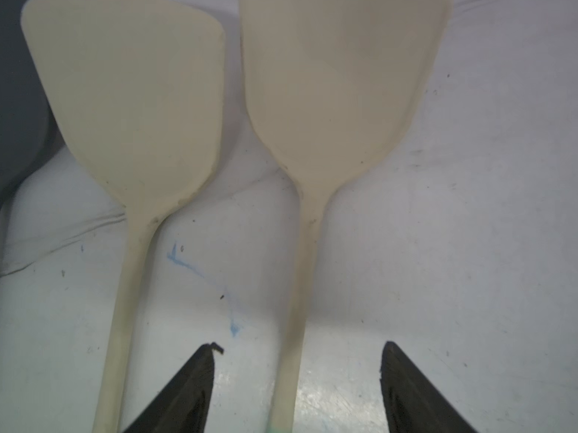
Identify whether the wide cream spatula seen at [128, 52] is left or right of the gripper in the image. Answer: That's left.
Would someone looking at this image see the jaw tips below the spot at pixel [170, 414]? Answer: No.
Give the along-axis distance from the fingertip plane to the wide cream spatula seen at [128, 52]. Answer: The wide cream spatula seen at [128, 52] is 0.065 meters ahead.
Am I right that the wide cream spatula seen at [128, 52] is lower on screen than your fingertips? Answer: No.
